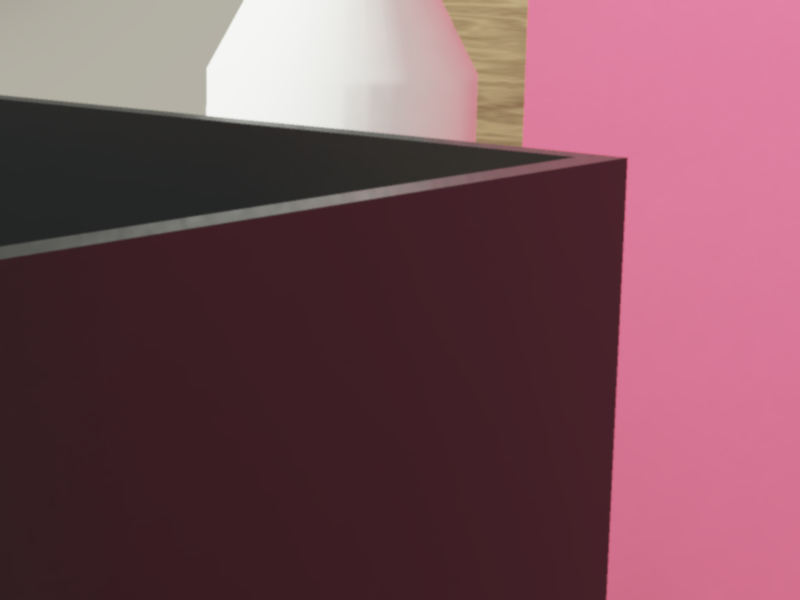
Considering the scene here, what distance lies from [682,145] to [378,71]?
0.38 m

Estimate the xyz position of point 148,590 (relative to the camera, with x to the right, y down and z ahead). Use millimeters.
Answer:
(-51, 59, 416)

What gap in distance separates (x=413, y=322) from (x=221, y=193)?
0.16 m

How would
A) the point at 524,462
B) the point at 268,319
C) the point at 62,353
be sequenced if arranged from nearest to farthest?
1. the point at 62,353
2. the point at 268,319
3. the point at 524,462

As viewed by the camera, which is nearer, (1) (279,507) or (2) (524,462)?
(1) (279,507)

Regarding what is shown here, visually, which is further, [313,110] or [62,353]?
[313,110]

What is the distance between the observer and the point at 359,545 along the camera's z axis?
47.7 centimetres

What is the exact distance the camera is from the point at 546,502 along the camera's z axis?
547mm

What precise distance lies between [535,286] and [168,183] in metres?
0.16

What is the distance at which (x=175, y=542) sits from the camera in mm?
421

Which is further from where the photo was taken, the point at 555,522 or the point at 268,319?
the point at 555,522

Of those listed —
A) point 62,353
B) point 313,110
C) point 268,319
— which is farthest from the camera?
point 313,110

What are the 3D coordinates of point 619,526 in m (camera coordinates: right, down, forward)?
(0.112, 0.116, 1.056)

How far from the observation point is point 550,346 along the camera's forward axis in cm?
53.8

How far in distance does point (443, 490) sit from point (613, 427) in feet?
0.28

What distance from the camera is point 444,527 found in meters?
0.51

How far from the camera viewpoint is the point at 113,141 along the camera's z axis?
0.65m

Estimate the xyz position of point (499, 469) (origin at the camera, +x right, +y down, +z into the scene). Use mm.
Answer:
(25, 43, 525)

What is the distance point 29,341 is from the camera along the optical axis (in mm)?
379

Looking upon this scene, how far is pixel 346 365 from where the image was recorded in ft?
1.52

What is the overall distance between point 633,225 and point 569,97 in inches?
3.57

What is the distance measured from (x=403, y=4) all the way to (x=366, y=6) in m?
0.01

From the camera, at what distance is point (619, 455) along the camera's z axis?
1052 mm
